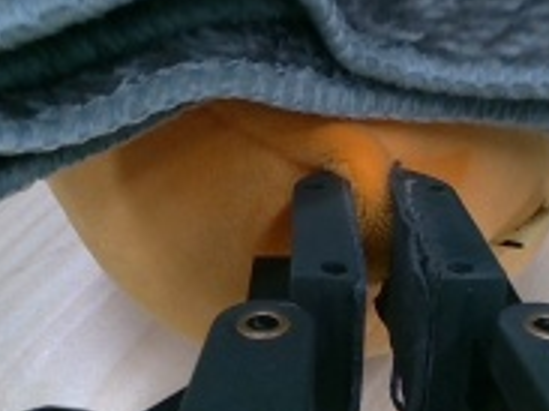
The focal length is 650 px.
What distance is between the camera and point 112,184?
0.103 metres

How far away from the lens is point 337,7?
0.283 feet

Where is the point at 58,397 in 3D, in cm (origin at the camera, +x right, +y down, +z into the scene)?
(-5.9, 5.3, 18.3)

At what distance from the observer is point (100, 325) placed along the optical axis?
19.6cm

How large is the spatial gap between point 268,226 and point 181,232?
0.045 ft

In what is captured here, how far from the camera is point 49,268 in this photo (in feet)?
0.678

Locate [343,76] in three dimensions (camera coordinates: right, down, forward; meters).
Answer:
(0.010, -0.019, 0.093)

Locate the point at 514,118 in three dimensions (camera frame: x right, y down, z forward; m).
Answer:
(0.037, -0.013, 0.098)

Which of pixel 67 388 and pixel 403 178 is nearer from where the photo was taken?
pixel 403 178

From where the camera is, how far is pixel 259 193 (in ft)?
0.321

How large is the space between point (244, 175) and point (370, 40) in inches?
1.05

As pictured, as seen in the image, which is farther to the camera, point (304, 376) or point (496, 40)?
point (496, 40)

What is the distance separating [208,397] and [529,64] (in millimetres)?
64

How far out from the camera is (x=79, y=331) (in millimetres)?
195

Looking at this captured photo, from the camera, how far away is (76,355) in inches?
7.50

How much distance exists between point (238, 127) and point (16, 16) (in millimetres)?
35

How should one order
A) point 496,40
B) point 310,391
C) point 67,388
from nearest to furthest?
point 310,391, point 496,40, point 67,388

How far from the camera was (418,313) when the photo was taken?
0.266ft

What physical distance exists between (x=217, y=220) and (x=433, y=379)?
40mm

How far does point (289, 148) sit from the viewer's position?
0.315ft

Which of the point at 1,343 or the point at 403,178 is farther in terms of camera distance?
the point at 1,343

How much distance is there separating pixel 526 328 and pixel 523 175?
0.046 metres

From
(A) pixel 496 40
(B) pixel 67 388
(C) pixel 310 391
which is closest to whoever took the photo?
(C) pixel 310 391
